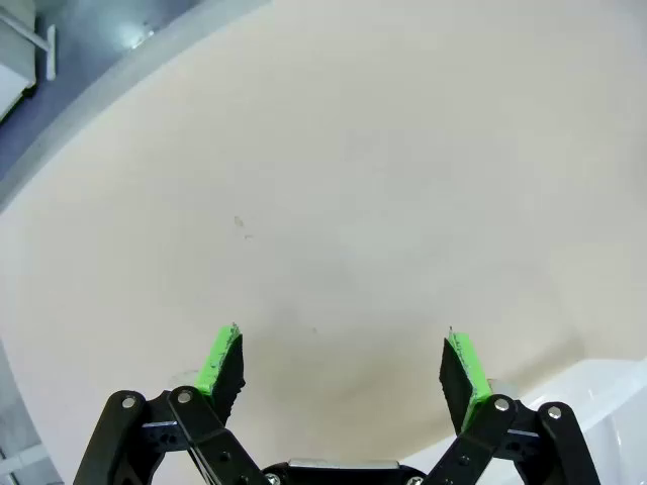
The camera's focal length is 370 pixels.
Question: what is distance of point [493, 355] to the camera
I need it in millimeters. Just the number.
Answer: 221

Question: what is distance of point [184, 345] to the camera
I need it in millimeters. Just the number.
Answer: 255

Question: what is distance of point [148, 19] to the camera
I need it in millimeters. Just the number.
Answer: 1164

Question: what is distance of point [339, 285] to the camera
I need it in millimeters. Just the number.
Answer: 242

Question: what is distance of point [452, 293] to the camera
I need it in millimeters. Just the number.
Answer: 230

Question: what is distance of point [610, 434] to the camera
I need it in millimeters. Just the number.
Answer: 196

